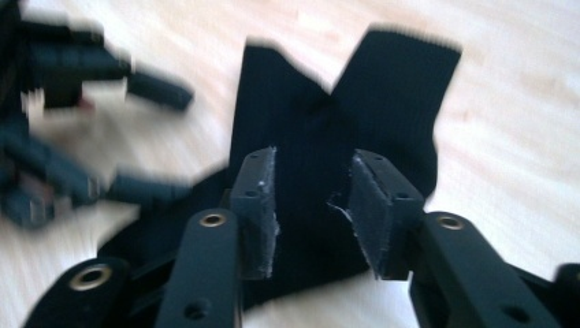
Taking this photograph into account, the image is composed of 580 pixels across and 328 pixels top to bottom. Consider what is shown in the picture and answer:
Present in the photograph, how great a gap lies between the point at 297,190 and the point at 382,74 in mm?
118

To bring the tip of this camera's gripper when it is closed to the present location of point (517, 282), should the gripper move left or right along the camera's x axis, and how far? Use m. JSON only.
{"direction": "right", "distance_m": 0.030}

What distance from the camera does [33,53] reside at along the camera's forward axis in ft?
0.490

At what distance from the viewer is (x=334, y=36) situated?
0.252 metres

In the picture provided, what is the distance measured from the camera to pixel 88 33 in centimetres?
17.5

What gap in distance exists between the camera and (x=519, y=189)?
172 mm

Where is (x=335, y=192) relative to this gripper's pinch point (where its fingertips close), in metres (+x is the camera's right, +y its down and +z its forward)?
(0.018, 0.010, 0.058)

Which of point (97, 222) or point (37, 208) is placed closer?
point (37, 208)

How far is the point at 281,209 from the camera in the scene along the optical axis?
16.6cm

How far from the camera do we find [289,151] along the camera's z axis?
185 mm

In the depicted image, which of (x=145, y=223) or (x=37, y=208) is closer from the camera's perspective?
(x=37, y=208)

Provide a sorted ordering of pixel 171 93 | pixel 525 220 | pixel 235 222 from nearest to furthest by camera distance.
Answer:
pixel 235 222
pixel 525 220
pixel 171 93

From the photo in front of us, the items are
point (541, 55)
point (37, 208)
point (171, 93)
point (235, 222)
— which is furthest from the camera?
point (541, 55)

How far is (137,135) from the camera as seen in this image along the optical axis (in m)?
0.208

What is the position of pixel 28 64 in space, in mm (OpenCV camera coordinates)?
(-130, -49, 147)

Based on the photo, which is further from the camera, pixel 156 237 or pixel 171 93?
pixel 171 93

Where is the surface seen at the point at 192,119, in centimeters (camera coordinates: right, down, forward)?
(-7.0, -3.2, 21.3)

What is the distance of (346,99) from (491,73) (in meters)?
0.112

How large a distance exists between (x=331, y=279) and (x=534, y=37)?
254 millimetres

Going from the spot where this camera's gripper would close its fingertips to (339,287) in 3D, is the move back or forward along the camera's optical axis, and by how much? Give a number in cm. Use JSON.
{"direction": "forward", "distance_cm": 3.6}

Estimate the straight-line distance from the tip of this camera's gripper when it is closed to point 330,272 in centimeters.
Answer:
6.1

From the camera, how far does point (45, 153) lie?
0.131m

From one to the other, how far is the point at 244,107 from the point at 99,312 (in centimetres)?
17.5

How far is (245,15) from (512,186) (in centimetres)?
25.0

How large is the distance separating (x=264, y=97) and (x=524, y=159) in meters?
0.171

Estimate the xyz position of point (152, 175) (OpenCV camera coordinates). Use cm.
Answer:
(-8.8, 0.8, 19.1)

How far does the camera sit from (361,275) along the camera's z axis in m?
0.150
